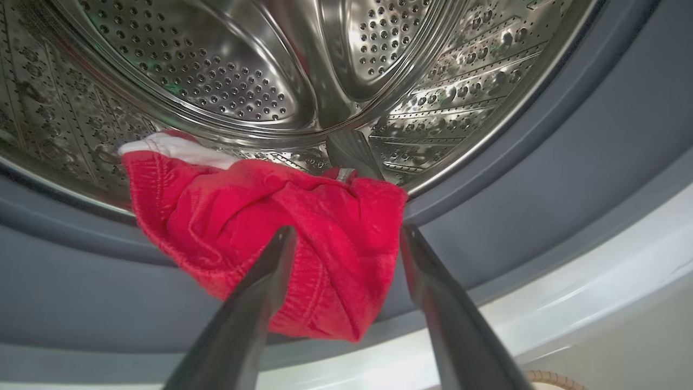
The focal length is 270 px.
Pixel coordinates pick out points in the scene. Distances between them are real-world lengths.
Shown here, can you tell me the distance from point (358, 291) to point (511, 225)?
96mm

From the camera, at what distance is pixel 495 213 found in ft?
0.507

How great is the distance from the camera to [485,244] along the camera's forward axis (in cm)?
14.9

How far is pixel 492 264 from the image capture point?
0.465ft

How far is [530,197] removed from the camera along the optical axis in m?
0.146

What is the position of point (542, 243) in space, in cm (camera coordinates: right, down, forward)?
(10.2, 2.0, 13.3)

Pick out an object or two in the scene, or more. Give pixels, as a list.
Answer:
- red garment (216, 216)
- grey gasket (80, 293)

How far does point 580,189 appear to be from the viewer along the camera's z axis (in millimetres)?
131

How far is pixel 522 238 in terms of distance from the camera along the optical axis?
14.0 centimetres

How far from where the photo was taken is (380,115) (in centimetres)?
40.7

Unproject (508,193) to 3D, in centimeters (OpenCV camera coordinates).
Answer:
(9.6, -0.8, 15.5)

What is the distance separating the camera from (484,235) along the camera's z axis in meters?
0.152
